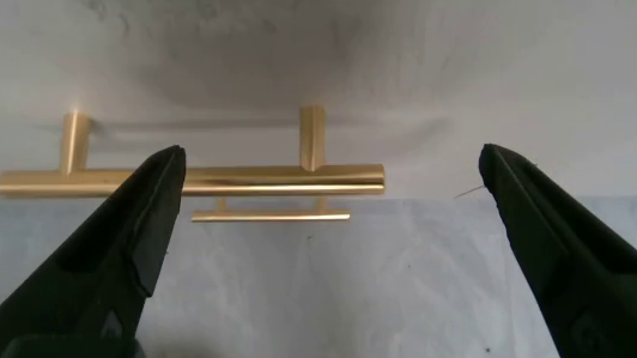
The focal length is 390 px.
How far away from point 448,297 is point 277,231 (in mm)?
255

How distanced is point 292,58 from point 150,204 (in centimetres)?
6.3

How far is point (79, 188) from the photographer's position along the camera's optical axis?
156 millimetres

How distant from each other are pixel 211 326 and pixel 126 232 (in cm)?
51.2

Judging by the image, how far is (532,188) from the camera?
0.349ft

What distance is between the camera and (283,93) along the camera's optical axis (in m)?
0.151

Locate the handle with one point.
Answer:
(190, 180)

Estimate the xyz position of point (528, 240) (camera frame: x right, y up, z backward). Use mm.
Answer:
(55, -16, -106)

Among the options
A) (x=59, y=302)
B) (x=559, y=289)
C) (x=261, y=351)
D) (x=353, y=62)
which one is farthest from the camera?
(x=261, y=351)

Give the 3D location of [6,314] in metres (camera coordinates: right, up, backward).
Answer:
(-0.056, -0.024, -0.069)

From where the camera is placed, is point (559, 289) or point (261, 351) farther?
point (261, 351)

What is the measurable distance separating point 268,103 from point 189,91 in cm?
3.1

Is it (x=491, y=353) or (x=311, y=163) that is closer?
(x=311, y=163)

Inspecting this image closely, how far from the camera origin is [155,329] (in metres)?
0.550

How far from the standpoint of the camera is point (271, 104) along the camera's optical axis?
0.159m

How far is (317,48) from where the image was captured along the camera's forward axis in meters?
0.120

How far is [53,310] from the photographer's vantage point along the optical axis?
0.227 feet

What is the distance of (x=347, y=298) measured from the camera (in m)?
0.556
